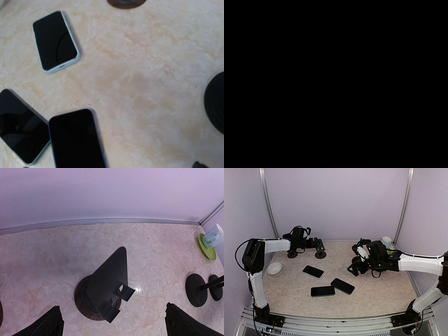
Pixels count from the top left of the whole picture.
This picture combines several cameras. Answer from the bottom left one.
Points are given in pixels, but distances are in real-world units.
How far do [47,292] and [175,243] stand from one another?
0.415 m

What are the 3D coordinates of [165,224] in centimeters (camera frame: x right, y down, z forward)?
(20.4, -10.7, 43.6)

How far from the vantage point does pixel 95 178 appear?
0.234 m

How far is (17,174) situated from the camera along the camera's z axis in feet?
0.495

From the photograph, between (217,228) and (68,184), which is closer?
(68,184)

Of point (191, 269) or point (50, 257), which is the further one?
point (191, 269)

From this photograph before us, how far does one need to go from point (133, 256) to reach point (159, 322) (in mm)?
176

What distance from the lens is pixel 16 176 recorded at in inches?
6.08

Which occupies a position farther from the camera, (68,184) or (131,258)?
(131,258)

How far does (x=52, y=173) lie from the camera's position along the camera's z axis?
18.7cm

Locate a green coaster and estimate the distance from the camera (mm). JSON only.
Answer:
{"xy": [209, 253], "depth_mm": 460}

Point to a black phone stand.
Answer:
[105, 290]

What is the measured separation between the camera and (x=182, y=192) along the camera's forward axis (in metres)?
0.354

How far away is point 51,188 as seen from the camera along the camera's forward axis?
21.6 cm

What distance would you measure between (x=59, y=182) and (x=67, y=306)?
0.808ft

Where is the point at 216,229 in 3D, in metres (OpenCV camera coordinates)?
(0.447, -0.099, 0.394)

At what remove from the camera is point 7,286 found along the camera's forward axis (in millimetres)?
176

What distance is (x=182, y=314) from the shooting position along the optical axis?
0.070 metres

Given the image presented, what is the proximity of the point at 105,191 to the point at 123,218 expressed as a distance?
0.436 ft
